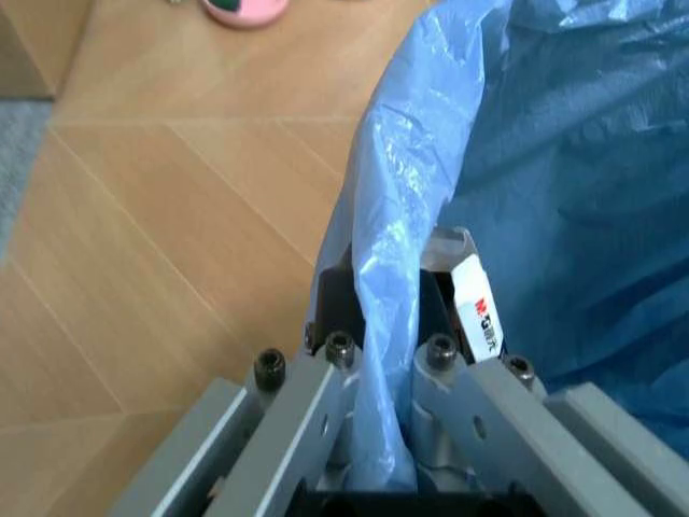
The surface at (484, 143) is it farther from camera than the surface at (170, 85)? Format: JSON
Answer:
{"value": false}
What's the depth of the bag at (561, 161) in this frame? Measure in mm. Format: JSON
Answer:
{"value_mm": 181}
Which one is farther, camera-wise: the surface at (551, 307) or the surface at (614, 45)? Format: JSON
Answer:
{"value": "surface at (551, 307)"}
